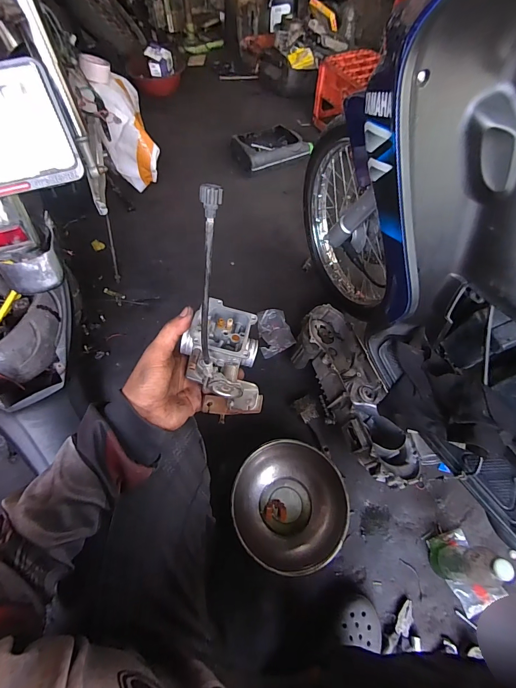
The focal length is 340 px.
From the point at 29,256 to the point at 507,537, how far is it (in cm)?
89.8

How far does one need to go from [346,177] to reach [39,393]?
870mm

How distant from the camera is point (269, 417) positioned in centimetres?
90.7

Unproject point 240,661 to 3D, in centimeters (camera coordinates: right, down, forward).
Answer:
(-3.4, 61.1, 65.2)

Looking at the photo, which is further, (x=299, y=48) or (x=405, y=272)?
(x=299, y=48)

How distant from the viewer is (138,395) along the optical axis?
36.0 centimetres

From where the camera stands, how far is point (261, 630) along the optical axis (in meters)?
0.686

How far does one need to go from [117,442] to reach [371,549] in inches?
26.69

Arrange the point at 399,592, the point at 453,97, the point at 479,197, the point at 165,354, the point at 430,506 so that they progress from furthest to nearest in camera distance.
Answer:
the point at 430,506
the point at 399,592
the point at 479,197
the point at 453,97
the point at 165,354

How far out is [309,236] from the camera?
1.092 m

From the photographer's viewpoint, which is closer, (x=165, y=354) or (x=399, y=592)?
(x=165, y=354)

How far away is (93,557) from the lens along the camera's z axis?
1.273 ft

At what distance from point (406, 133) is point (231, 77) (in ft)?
6.719

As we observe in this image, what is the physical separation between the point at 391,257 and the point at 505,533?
0.488 meters

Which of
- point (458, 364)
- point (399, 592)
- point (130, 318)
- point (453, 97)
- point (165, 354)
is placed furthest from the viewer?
point (130, 318)

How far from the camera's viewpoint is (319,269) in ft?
3.647

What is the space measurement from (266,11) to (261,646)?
293.6cm

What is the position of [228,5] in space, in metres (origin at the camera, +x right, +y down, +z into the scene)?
(-0.187, -2.111, 2.113)

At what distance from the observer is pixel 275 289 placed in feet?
3.643

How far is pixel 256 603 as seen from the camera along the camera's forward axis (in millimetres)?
714

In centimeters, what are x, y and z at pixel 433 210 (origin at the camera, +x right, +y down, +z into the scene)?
(26.1, -19.9, 50.3)

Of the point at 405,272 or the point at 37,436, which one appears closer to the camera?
the point at 405,272

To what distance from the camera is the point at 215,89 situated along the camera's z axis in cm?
184.8
